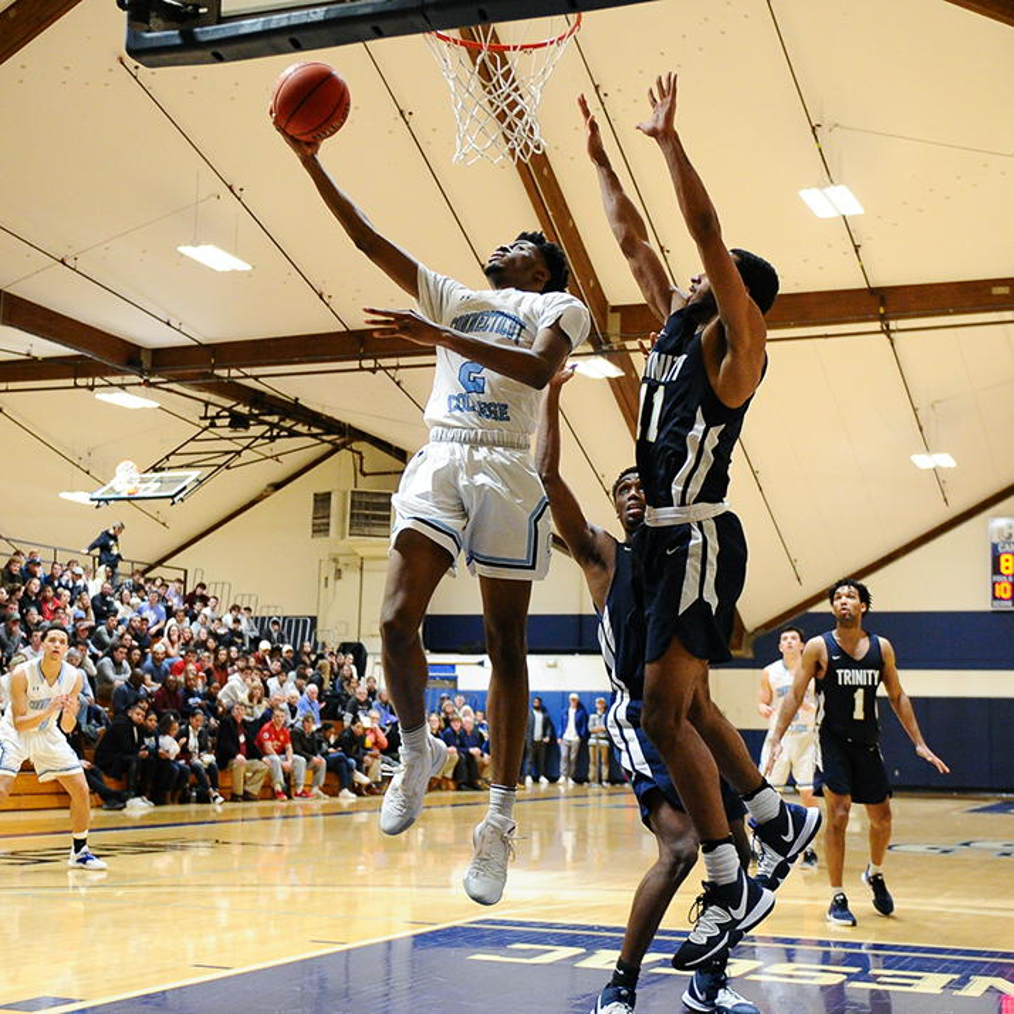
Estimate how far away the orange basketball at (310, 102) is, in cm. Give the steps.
Edges: (310, 61), (310, 143)
Actual size ≈ 27.5 cm
Size in the image = 143 - 61 = 82 px
Focal length ≈ 1230 px
Depth = focal length * actual size / size in the image = 1230 * 27.5 / 82 = 412.5 cm
